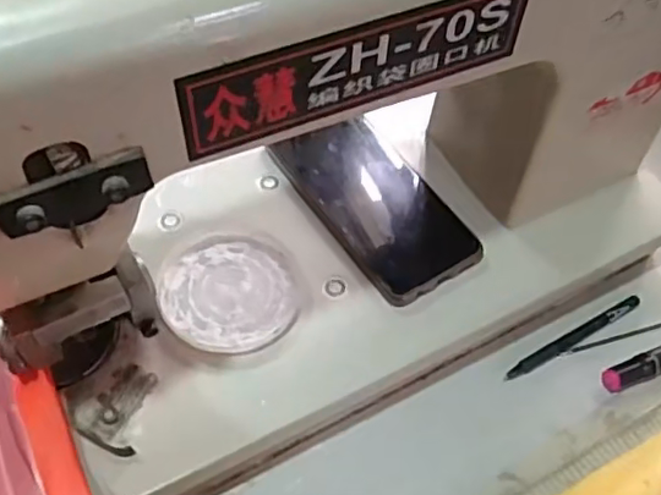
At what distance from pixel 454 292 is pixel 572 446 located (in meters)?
0.129

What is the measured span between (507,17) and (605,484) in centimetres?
29.7

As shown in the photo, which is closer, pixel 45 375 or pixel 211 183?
pixel 45 375

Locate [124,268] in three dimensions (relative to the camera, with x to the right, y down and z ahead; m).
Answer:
(-0.109, 0.011, 0.368)

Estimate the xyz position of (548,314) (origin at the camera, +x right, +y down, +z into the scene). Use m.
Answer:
(0.161, 0.050, 0.507)

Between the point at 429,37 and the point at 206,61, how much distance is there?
0.337 feet

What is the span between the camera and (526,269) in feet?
1.557

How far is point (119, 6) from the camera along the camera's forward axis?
0.240 meters

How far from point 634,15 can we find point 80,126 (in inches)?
11.13

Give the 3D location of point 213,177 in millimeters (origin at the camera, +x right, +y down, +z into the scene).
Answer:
(-86, -51, 510)

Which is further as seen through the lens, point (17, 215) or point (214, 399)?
point (214, 399)

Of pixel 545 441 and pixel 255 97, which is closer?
pixel 255 97

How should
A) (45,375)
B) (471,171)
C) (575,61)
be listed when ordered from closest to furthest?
(575,61)
(45,375)
(471,171)

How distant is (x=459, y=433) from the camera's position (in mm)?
455

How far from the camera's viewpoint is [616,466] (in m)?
0.445

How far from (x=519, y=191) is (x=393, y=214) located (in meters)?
0.086

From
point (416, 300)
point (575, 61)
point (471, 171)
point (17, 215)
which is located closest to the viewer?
point (17, 215)

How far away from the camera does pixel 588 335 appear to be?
495 millimetres

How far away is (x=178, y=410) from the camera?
1.323 feet

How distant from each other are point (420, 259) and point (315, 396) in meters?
0.114

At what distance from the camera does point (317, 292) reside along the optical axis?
45.3 cm

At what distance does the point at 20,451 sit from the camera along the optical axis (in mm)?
383

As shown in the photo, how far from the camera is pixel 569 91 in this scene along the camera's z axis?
15.35 inches
